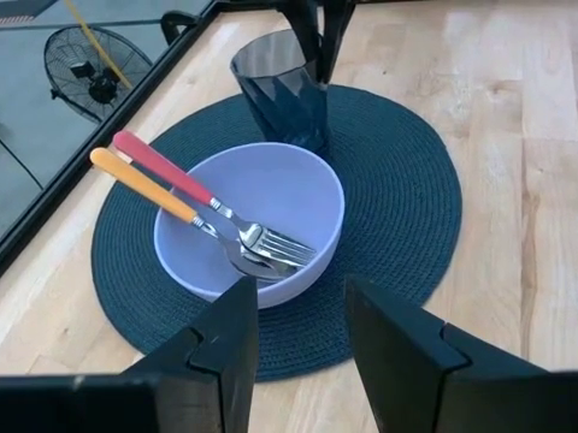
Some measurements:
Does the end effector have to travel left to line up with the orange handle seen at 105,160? Yes.
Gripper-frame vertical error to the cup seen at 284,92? Up 45 mm.
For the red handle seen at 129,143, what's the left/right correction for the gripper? Left 118 mm.
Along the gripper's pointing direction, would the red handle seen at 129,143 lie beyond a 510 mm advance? No.
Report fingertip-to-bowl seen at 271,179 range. ~238 mm.
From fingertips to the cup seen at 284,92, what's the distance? ~268 mm.
